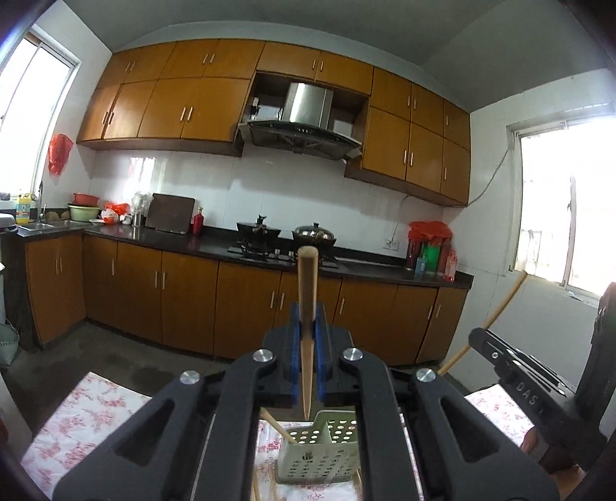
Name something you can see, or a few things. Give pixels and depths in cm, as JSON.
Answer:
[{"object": "wooden chopstick", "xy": [307, 277], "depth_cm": 9.2}, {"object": "pale green perforated holder", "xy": [315, 454], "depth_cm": 21.9}]

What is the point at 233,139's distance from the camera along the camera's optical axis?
1393 mm

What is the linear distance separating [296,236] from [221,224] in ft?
2.139

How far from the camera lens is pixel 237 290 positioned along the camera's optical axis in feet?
4.373

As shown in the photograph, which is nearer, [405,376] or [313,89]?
[405,376]

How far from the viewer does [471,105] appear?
159.9 centimetres

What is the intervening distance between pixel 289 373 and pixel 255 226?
140.9cm

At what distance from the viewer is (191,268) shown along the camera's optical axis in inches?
50.10

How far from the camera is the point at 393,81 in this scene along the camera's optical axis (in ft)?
4.881

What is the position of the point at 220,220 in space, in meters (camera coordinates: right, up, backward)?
(-0.683, 0.250, -1.791)

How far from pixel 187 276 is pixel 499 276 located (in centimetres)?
214.5

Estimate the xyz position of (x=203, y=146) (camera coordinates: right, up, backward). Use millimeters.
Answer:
(-759, 772, -1495)

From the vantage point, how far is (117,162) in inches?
61.78

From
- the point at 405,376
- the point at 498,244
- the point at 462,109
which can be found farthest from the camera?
the point at 462,109

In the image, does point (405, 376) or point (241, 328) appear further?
point (241, 328)

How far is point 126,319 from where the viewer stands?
1237 millimetres

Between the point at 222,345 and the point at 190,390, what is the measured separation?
150.5 centimetres

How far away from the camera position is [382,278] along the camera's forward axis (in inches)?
57.33
